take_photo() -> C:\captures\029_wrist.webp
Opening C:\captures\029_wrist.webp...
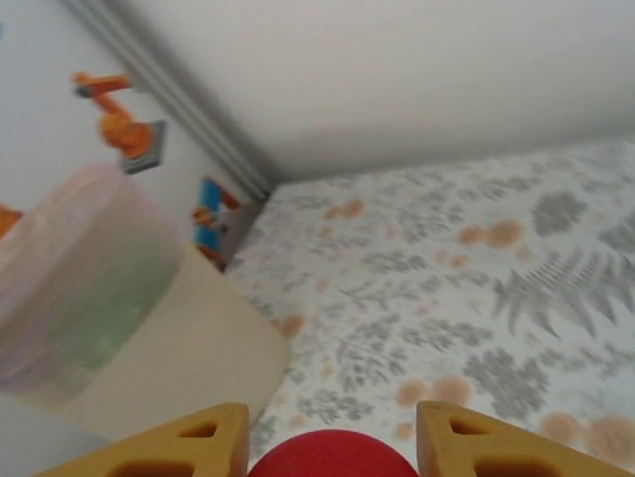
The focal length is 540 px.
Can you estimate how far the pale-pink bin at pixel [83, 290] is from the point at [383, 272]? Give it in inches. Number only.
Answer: 13.6
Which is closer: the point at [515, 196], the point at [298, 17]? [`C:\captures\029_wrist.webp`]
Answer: point at [515, 196]
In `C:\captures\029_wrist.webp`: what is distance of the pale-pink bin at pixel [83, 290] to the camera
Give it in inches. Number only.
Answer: 19.2
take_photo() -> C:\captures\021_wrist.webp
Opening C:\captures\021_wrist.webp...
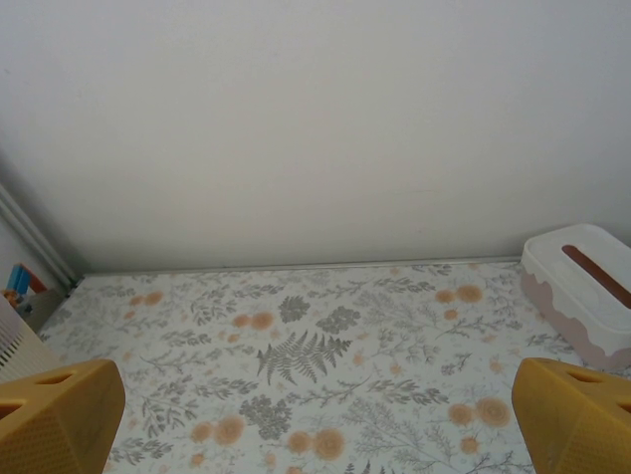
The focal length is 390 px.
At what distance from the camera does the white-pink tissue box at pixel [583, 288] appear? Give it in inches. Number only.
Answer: 20.3
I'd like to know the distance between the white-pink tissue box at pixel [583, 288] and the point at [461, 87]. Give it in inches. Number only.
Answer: 12.8
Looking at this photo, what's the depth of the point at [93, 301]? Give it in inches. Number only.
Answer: 33.1
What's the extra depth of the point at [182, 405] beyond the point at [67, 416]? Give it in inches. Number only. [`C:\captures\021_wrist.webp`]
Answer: 20.7
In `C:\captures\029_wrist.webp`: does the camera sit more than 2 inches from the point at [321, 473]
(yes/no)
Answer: yes
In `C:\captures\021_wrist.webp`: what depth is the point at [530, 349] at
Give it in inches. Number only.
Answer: 21.9
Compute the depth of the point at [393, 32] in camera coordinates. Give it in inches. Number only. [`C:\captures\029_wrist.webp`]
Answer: 26.0
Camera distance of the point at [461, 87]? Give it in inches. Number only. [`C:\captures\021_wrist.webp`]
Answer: 22.3
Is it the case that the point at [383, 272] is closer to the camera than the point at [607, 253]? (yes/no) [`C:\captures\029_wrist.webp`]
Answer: no
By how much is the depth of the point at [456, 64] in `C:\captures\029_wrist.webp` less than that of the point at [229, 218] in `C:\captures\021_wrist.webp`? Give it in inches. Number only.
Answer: 5.5
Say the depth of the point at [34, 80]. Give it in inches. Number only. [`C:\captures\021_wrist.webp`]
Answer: 26.4
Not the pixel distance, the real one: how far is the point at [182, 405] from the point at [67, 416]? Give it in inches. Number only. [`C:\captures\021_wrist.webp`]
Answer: 23.4
